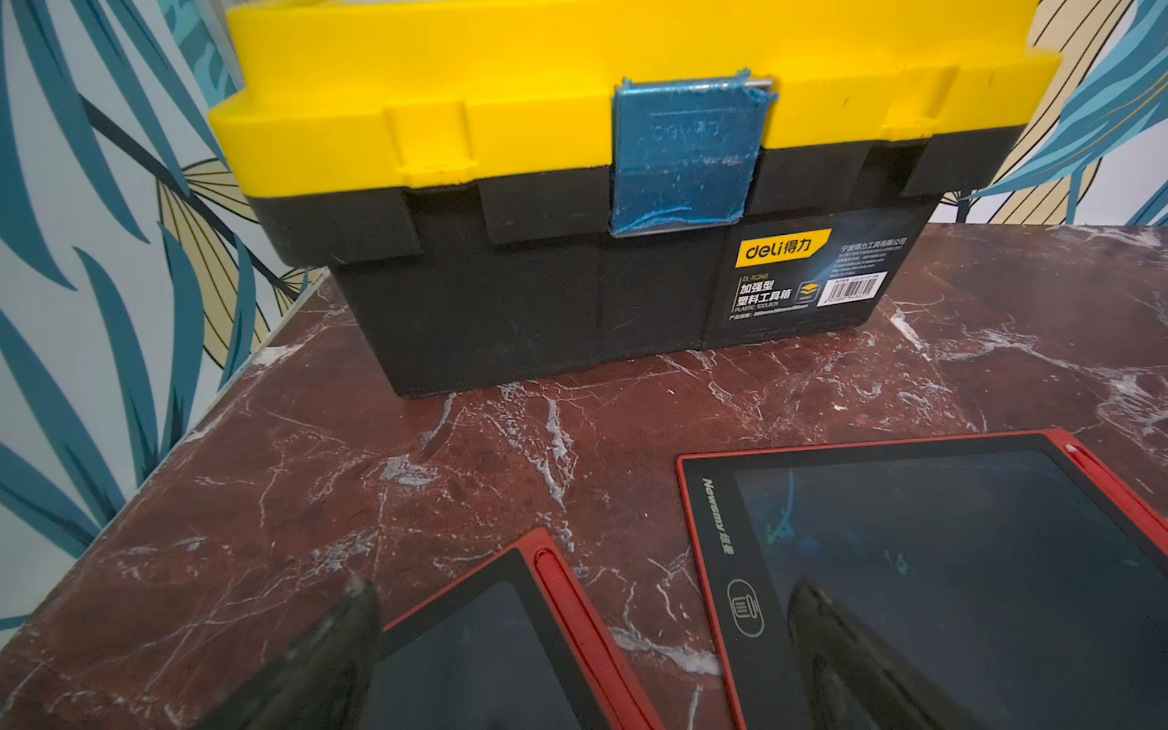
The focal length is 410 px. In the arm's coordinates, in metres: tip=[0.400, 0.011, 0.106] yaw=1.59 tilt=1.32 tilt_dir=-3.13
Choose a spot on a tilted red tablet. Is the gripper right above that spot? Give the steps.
Tilted red tablet: at (480, 657)
Where the gripper would land: (579, 694)
Error right in the image ≈ -0.040 m
Error up in the image ≈ 0.012 m
Image right, in the arm's axes = (cos(yaw), sin(yaw)) = (cos(1.59), sin(1.59)) = (-0.019, 1.000)
Image up, in the arm's axes = (-sin(yaw), cos(yaw)) = (-1.000, -0.019)
Move = error right · image right + error up · image up = -0.040 · (-0.019, 1.000) + 0.012 · (-1.000, -0.019) = (-0.011, -0.040) m
Goal = tip + move = (0.400, 0.011) + (-0.011, -0.040) = (0.389, -0.029) m
Length of the move = √((-0.011)² + (-0.040)²) = 0.041 m
Lined up (within 0.02 m)? 0.041 ≥ 0.02, so no
